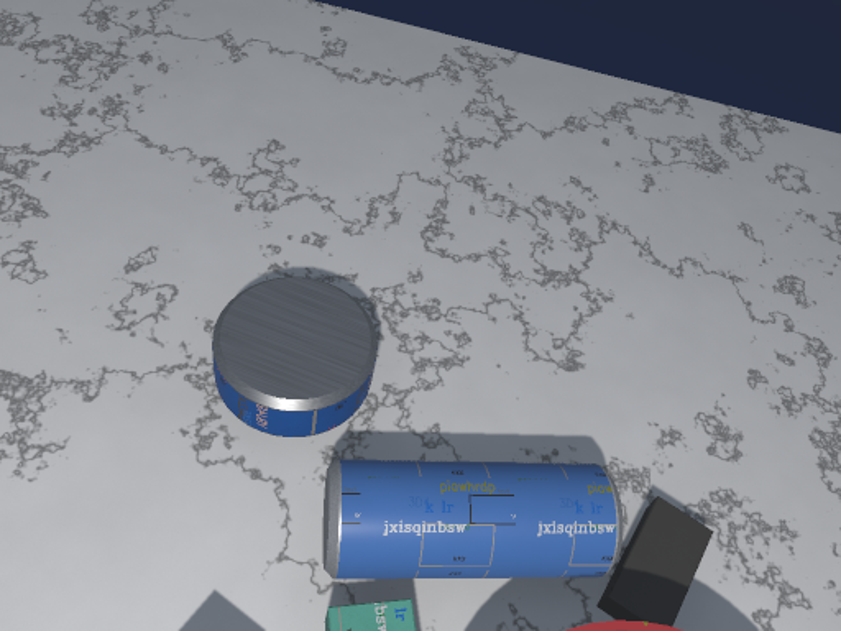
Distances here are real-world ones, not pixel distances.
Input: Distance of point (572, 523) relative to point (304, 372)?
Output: 15 cm
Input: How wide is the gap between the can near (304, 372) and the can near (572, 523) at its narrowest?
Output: 3 cm
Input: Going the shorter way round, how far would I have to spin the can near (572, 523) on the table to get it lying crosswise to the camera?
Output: 4 degrees
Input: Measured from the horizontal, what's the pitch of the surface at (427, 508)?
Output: 13 degrees
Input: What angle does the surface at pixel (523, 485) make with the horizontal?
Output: 12 degrees
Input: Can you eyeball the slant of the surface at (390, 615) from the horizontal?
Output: 0 degrees
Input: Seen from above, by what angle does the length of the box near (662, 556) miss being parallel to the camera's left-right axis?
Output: 57 degrees
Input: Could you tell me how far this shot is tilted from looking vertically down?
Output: 38 degrees
